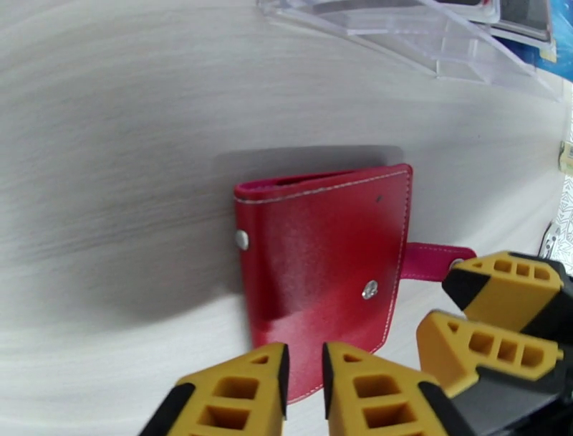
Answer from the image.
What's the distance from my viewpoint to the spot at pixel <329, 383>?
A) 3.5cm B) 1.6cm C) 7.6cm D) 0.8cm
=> C
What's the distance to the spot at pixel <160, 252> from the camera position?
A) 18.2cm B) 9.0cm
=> B
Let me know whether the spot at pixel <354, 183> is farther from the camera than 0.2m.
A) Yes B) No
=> B
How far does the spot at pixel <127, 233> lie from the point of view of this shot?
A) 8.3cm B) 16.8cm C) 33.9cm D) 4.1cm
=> A
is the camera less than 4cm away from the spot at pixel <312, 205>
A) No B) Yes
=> A
